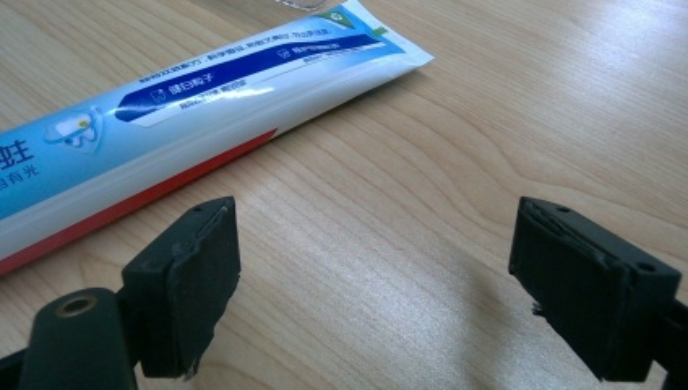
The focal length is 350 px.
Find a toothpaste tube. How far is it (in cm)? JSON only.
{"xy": [96, 158], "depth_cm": 10.6}
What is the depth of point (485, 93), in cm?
15.7
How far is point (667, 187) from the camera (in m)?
0.131
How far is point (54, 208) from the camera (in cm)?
10.4
